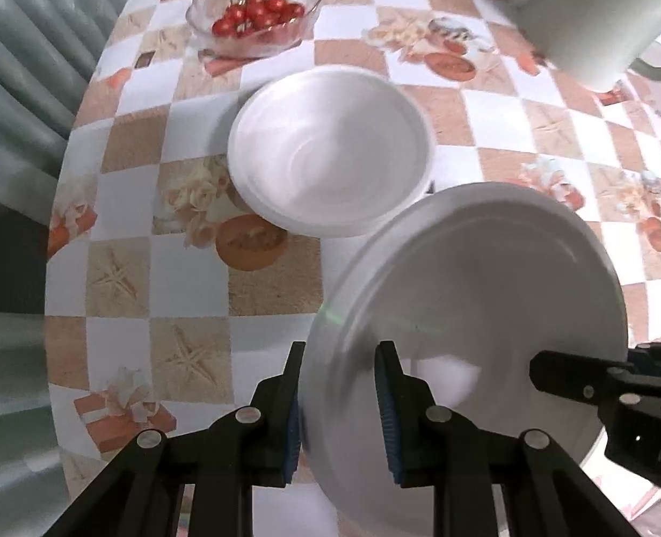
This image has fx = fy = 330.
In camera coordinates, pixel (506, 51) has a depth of 25.6 centimeters.
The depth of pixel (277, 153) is 22.1 centimeters.
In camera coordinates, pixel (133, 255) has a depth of 21.8 centimeters.
